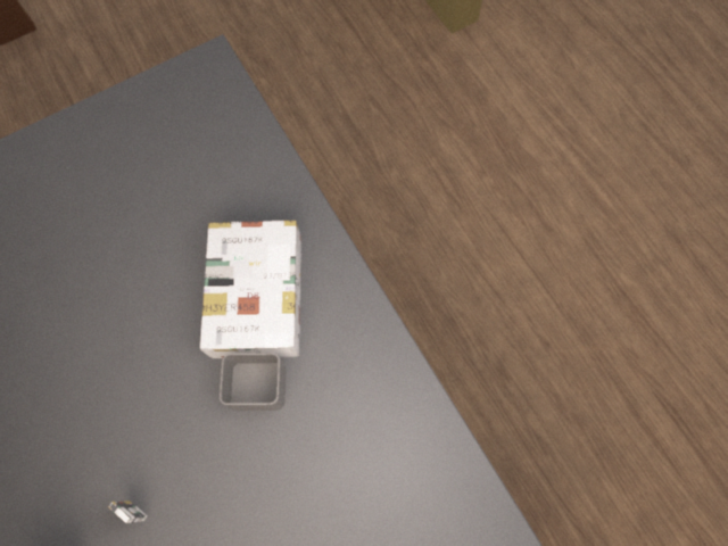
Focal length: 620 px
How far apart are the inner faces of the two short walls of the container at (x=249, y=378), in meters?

0.08

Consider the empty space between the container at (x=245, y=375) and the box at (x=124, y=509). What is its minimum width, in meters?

0.20

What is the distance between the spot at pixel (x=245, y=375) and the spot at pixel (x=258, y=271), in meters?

0.17

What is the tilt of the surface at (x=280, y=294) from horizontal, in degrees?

0

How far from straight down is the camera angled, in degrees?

20

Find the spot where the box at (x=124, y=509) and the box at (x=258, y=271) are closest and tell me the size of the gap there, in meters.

0.24

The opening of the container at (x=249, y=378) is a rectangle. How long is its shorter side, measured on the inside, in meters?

0.07

